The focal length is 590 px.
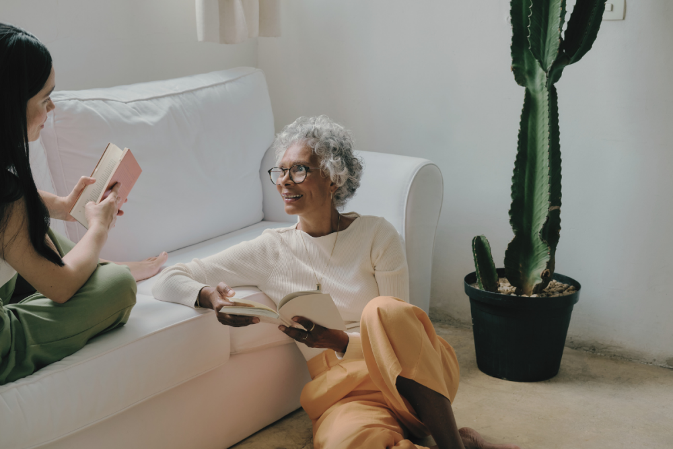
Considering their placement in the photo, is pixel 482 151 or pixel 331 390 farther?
pixel 482 151

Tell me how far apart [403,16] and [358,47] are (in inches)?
9.8

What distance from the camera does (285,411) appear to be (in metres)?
1.77

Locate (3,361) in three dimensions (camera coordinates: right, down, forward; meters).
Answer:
(-0.66, 0.27, 1.17)

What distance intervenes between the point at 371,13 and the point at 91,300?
1.77 m

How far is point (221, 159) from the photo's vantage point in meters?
2.14

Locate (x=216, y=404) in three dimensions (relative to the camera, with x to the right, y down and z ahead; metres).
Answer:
(-0.32, 0.47, 1.56)

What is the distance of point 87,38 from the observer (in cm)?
218

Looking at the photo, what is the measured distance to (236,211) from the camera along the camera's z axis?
220 centimetres

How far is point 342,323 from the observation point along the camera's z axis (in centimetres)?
136

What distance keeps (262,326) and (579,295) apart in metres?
1.23

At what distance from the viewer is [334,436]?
1.37 meters

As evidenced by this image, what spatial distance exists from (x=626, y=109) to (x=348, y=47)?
117 cm

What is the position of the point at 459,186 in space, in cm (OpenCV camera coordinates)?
(50, -16, 243)

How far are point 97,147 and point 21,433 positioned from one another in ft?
3.00

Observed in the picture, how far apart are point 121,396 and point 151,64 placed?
157cm

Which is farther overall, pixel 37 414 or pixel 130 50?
pixel 130 50

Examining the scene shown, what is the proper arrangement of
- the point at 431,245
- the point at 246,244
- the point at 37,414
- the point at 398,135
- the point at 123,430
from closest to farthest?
the point at 37,414
the point at 123,430
the point at 246,244
the point at 431,245
the point at 398,135

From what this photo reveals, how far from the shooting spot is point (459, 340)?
94.0 inches

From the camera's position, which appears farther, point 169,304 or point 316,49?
point 316,49

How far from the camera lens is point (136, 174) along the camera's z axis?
1.51 metres

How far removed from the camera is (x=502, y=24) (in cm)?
222

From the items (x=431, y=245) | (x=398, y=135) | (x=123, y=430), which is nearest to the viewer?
(x=123, y=430)
